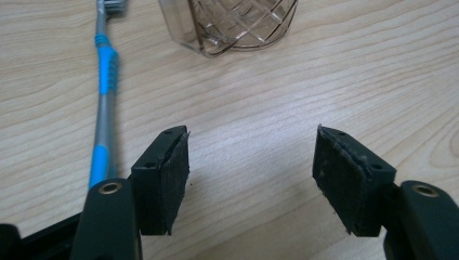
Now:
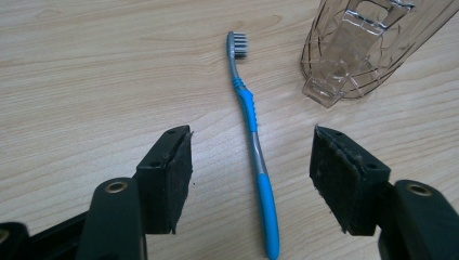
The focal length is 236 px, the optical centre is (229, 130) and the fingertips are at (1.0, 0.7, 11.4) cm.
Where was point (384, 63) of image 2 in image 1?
out of view
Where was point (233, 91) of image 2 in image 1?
[97, 52]
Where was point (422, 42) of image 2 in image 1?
out of view
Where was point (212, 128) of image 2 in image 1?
[61, 98]
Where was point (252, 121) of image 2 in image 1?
[104, 84]
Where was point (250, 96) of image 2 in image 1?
[111, 55]
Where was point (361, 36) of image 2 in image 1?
out of view
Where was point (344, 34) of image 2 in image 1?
out of view
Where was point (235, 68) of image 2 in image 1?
[104, 25]
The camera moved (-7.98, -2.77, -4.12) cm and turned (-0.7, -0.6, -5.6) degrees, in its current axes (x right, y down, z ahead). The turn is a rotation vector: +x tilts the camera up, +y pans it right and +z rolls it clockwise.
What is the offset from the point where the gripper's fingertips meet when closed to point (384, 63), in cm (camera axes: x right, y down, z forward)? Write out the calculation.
Same point in image 1: out of view, so can't triangulate
Estimated depth ≈ 16.0 cm
Right of the camera = (x - centre x) · depth / focal length = (384 - 229) · 16.0 / 236 = 10.5 cm
Down from the camera = (y - centre y) · depth / focal length = (63 - 130) · 16.0 / 236 = -4.5 cm
Offset = (right, down, depth) - fingertips = (10.5, -4.5, 16.0) - (1.0, 0.7, 11.4) = (9.5, -5.2, 4.6) cm
Would the fingertips close on that exact spot? no
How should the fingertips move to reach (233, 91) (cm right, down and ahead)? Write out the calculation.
Same point in image 1: (97, 52)
Lens distortion: small
Corrected for the turn = (97, 52) rotated by (0.7, 0.6, 5.6) degrees = (108, 37)
Disparity in x = 108 - 233 = -125 px
Pixels from centre = 108 - 229 = -121 px
Depth = (focal length · move right - pixels from centre · move ahead) / disparity = (236 · (-7.98) - (-121) · (-4.12)) / (-125) = (-1883.28 - 498.52) / (-125) = -2381.8 / (-125) = 19.1 cm
Right of the camera = (x - centre x) · depth / focal length = (233 - 229) · 19.1 / 236 = 0.3 cm
Down from the camera = (y - centre y) · depth / focal length = (91 - 130) · 19.1 / 236 = -3.2 cm
Offset = (right, down, depth) - fingertips = (0.3, -3.2, 19.1) - (1.0, 0.7, 11.4) = (-0.7, -3.9, 7.7) cm
Would the fingertips close on that exact spot? no
